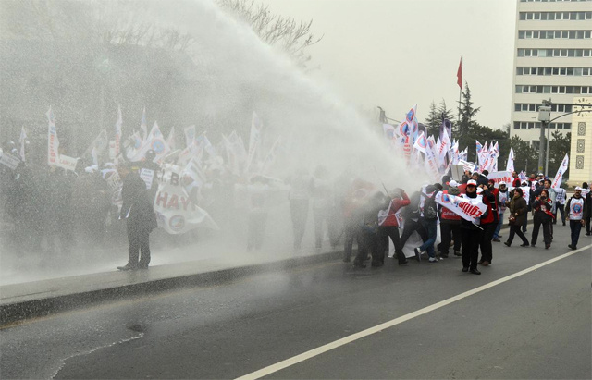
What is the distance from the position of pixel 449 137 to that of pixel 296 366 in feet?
52.9

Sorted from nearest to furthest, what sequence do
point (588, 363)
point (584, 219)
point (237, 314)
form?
point (588, 363)
point (237, 314)
point (584, 219)

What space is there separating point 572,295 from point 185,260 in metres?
6.36

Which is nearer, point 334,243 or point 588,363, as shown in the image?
point 588,363

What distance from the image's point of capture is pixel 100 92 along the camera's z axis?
22781 mm

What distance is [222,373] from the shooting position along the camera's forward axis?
5.40 meters

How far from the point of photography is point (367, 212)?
12031 mm

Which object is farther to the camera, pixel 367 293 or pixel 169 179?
pixel 169 179

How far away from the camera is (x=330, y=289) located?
949cm

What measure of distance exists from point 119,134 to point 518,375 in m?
11.0

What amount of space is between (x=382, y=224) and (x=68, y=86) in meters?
14.6

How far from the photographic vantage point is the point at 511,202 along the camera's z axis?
16.8 meters

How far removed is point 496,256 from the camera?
1412 cm

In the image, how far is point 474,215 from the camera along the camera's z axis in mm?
11586

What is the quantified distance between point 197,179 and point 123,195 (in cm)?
385

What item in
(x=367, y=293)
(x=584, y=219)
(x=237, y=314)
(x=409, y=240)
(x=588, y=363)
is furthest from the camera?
(x=584, y=219)

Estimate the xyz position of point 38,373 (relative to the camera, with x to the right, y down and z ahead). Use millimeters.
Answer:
(-2028, 1449, 5336)

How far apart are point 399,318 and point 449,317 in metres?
0.61

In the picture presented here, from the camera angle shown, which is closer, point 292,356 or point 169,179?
point 292,356

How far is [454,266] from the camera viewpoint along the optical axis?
40.8 feet

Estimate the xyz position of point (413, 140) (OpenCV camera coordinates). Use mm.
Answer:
(2849, -1184, 16375)

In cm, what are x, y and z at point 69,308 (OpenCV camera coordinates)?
(-258, 135, 773)

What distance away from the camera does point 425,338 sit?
6.69 metres
